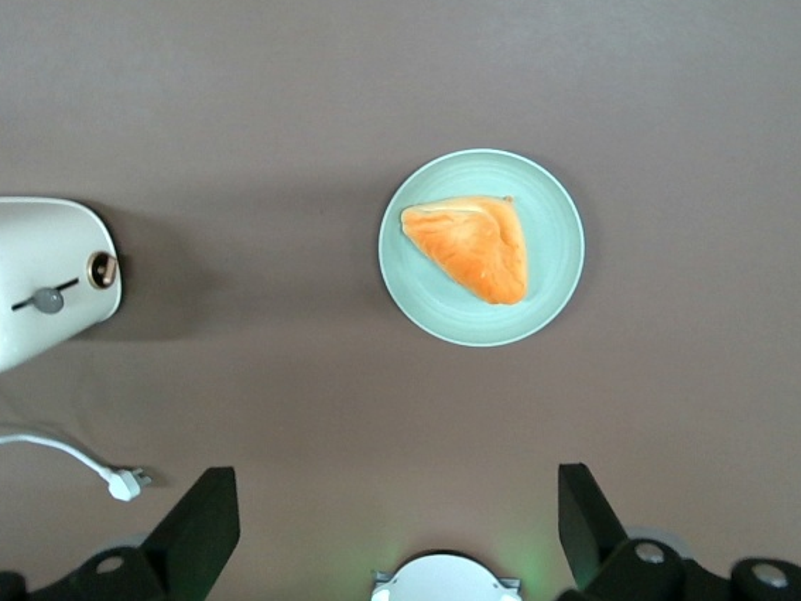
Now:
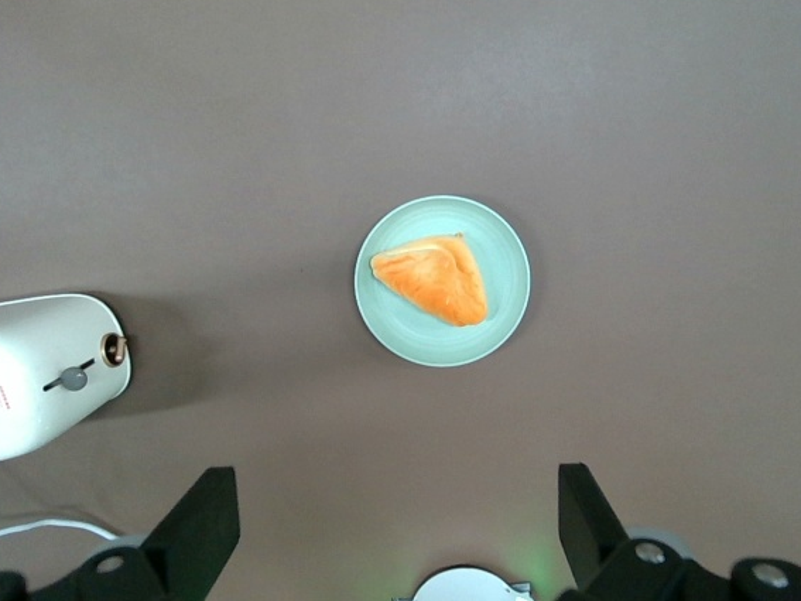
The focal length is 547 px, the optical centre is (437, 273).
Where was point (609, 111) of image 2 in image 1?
[716, 75]
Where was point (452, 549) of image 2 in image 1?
[442, 533]
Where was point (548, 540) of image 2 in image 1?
[548, 542]
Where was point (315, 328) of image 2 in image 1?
[328, 279]
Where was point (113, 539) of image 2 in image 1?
[90, 464]
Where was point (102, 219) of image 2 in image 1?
[103, 120]
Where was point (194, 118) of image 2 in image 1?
[218, 13]
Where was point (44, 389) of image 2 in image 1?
[13, 308]
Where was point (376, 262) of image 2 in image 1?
[408, 216]
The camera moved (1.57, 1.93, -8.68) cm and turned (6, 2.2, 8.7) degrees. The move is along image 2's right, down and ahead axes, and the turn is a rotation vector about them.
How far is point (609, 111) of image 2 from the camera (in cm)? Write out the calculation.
Same point in image 1: (716, 75)
Lens distortion: small
With the camera's turn undone = (716, 75) rotated by (-6, -2.2, -8.7) degrees = (654, 104)
Disparity in x = 654 - 609 = 45 px
Pixels from centre = 654 - 437 = 217 px
Depth = (focal length · move right - pixels from centre · move ahead) / disparity = (547 · 1.57 - 217 · (-8.68)) / 45 = (858.79 - (-1883.56)) / 45 = 2742.35 / 45 = 60.9 cm
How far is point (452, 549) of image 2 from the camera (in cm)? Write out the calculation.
Same point in image 1: (442, 533)
Lens distortion: small
With the camera's turn undone = (442, 533) rotated by (-6, -2.2, -8.7) degrees = (467, 604)
Disparity in y = 604 - 549 = 55 px
Pixels from centre = 604 - 273 = 331 px
Depth = (focal length · move down - pixels from centre · move ahead) / disparity = (547 · 1.93 - 331 · (-8.68)) / 55 = (1055.71 - (-2873.08)) / 55 = 3928.79 / 55 = 71.4 cm
